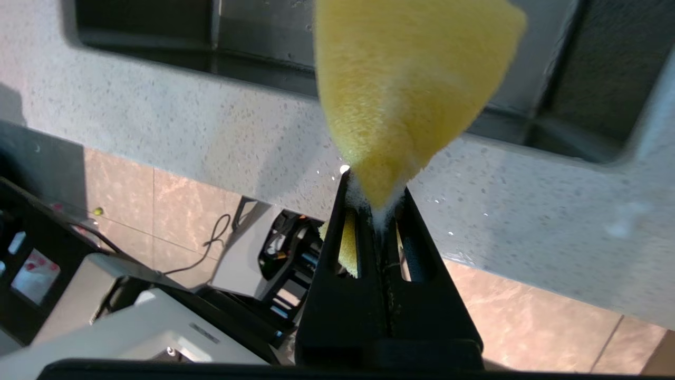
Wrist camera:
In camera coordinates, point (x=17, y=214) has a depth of 17.8 in.
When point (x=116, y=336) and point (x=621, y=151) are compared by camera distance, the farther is point (x=116, y=336).
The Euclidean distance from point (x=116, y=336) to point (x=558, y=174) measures 16.1 in.
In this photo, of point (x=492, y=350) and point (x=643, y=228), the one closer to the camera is point (x=643, y=228).
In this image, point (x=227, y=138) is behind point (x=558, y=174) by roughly 2.7 in.
